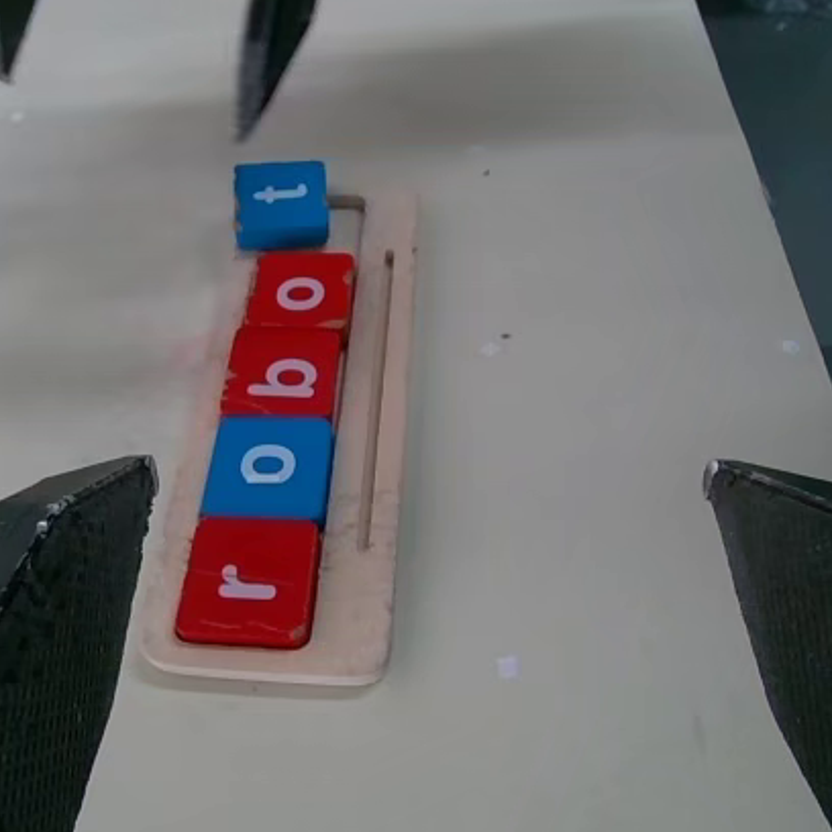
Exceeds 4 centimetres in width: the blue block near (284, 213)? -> No.
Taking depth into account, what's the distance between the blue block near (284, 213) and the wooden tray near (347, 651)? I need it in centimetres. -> 13.7
